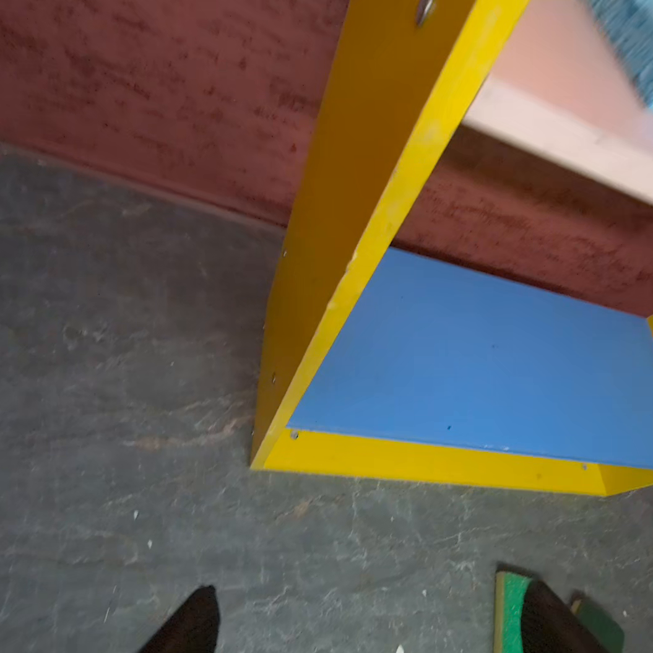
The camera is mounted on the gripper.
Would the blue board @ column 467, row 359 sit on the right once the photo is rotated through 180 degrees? No
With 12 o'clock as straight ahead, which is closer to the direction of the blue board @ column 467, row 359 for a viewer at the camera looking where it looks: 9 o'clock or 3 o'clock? 3 o'clock
